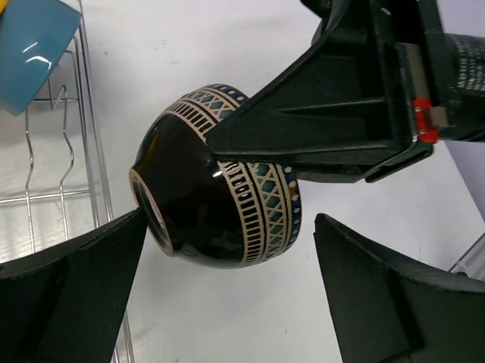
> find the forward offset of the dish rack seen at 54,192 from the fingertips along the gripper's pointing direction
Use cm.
About 11.8 centimetres.
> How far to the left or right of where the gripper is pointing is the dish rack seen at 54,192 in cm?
Left: 20.5 centimetres.
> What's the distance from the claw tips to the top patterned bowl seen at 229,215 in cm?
About 1.3 centimetres.
